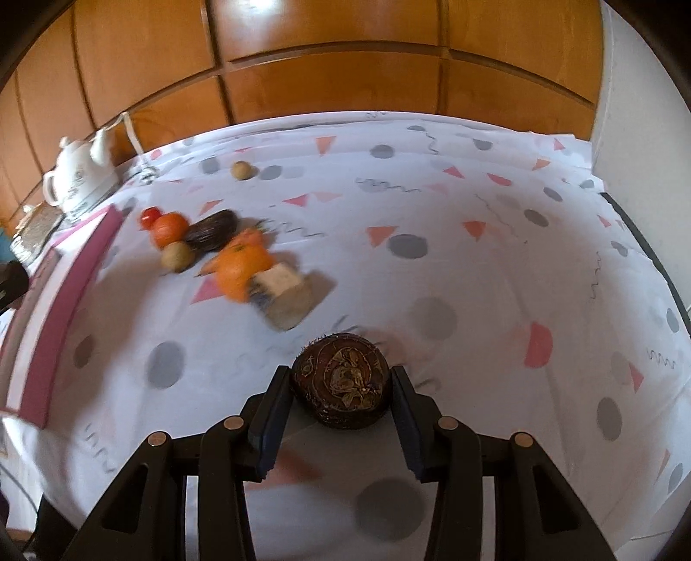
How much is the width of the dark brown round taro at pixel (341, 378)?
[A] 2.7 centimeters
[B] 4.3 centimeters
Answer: B
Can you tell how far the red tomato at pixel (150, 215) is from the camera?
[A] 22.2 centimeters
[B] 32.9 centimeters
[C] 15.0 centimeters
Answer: A
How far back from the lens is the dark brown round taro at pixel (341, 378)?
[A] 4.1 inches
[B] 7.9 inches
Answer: A
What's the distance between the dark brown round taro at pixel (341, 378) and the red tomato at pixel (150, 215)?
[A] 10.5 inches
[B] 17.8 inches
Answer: A
